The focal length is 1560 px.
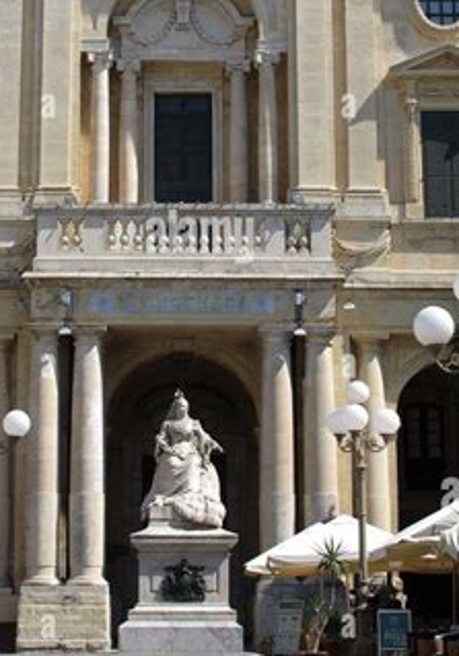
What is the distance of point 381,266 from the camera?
35.4m

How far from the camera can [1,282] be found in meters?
34.7

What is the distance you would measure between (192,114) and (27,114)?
3.95 meters

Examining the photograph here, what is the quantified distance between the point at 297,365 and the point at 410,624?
32.8 ft

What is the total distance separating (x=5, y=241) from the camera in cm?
3499

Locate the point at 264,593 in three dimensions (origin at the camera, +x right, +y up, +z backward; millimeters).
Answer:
(698, -5309, -31417)

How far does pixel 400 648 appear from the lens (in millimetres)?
23763

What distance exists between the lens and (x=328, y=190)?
116 ft

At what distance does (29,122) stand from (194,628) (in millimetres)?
16138

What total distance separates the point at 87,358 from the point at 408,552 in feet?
33.3

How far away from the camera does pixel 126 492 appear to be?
120 feet

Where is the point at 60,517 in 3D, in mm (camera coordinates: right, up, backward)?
(-3519, -3944, -32595)

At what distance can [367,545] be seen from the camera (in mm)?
26948

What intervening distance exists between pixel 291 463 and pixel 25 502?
5.70m

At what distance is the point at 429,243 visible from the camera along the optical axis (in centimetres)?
3574

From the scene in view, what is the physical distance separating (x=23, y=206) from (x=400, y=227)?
860cm

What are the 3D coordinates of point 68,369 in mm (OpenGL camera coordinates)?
(-3414, -874, -33166)

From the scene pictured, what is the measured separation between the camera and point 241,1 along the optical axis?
37056mm
